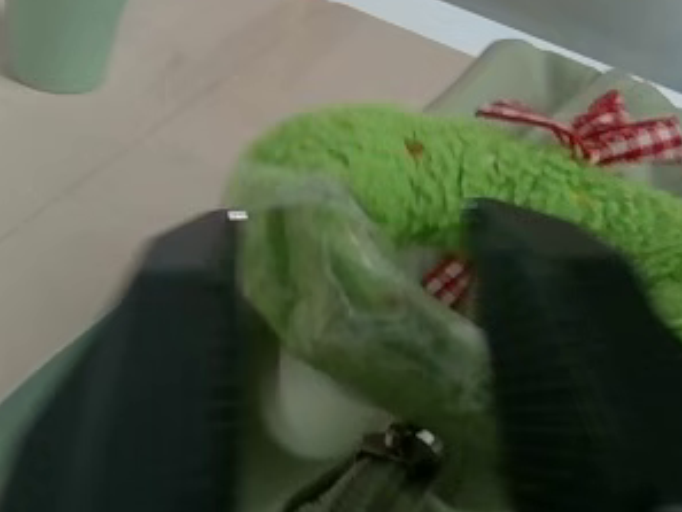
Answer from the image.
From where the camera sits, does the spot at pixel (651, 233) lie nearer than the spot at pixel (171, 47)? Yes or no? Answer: Yes
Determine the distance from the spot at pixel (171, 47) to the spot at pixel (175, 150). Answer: Roughly 11.5cm
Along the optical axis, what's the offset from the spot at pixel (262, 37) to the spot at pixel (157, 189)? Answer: Roughly -17.1cm
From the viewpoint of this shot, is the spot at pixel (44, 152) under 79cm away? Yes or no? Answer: Yes
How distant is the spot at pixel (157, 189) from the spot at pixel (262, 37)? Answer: Roughly 20.7cm
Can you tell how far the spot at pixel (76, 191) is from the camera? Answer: Roughly 39.2cm
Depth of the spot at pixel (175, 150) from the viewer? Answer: Roughly 43.9cm
